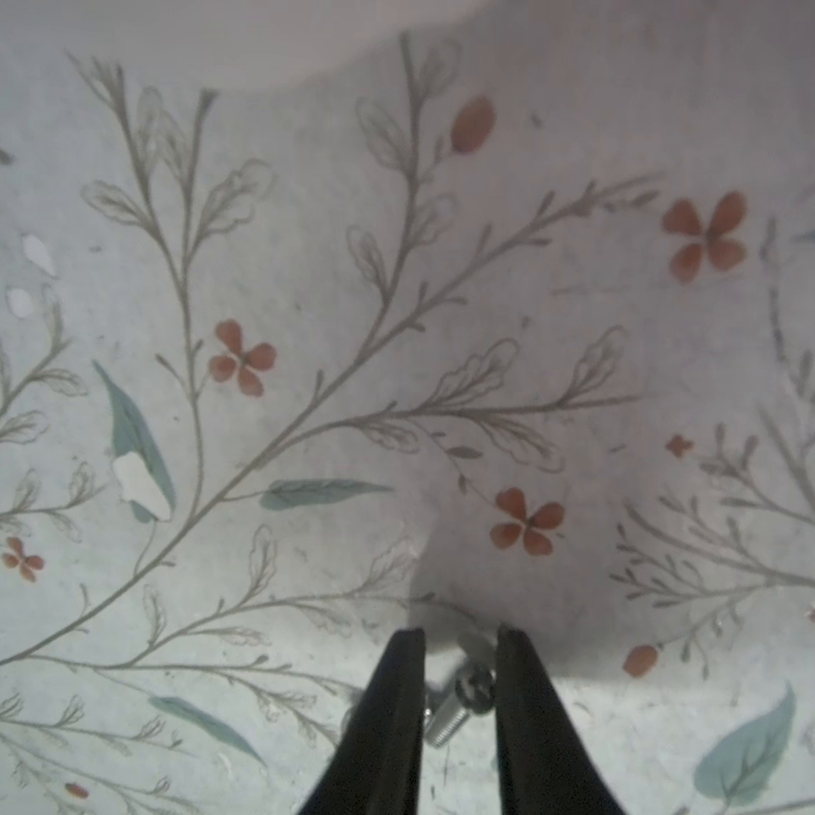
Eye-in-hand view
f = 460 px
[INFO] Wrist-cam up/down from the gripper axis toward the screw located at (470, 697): down
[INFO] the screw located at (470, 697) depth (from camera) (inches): 4
